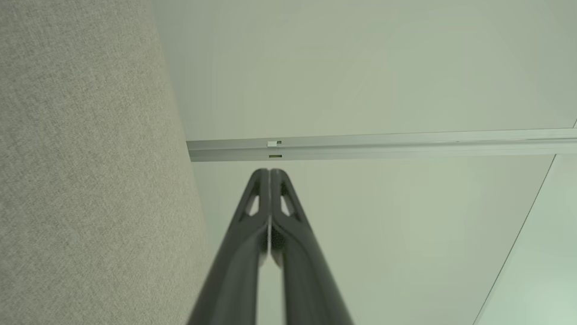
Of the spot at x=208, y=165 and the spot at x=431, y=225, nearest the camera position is the spot at x=208, y=165.
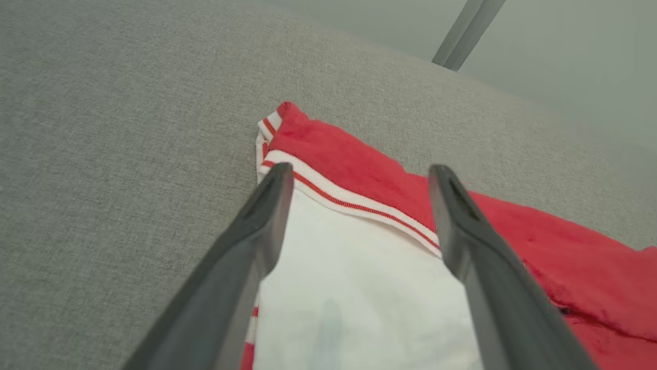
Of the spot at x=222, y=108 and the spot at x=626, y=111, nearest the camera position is the spot at x=222, y=108.
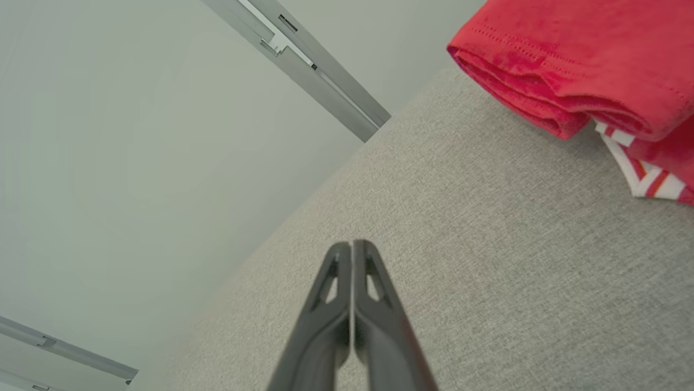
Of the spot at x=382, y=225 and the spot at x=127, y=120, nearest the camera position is the spot at x=382, y=225.
